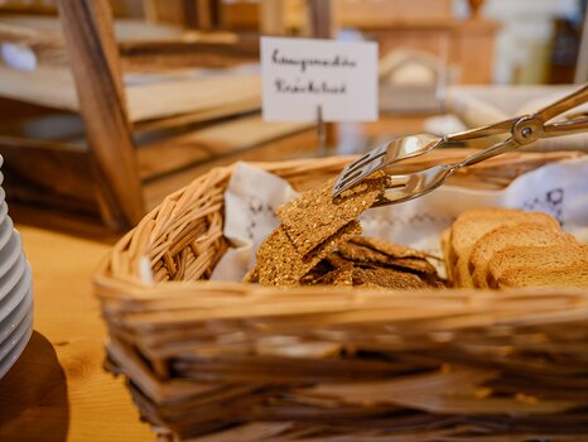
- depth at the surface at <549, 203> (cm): 49
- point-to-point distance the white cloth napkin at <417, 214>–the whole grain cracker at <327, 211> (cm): 13
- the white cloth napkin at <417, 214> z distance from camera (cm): 51
